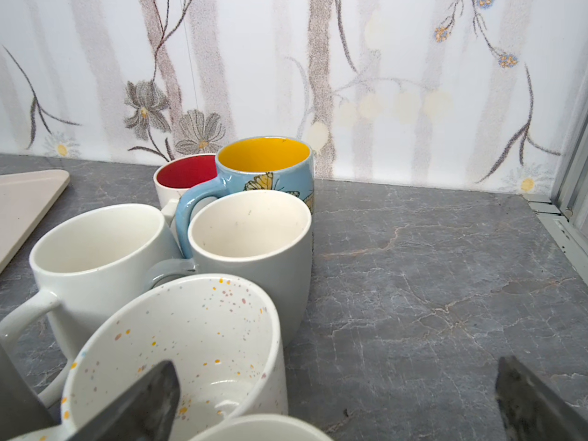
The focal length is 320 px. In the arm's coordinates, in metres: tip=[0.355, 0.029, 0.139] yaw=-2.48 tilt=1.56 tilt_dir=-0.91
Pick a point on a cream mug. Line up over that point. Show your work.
Cream mug: at (93, 250)
Spot straight below the gripper: (332, 437)
Offset right in the image ≈ -0.186 m
Offset up in the image ≈ 0.141 m
Image right, in the arm's axes = (cos(yaw), sin(yaw)) = (cos(-2.48), sin(-2.48)) = (-0.789, -0.614)
Image up, in the arm's axes = (-sin(yaw), cos(yaw)) = (0.614, -0.789)
Move = offset right × image right + offset up × image up = -0.186 × (-0.789, -0.614) + 0.141 × (0.614, -0.789) = (0.233, 0.003) m
Goal = tip + move = (0.355, 0.029) + (0.233, 0.003) = (0.588, 0.032) m
Length of the move = √(0.233² + 0.003²) = 0.233 m
Already lined up (within 0.02 m)? 0.233 ≥ 0.02, so no
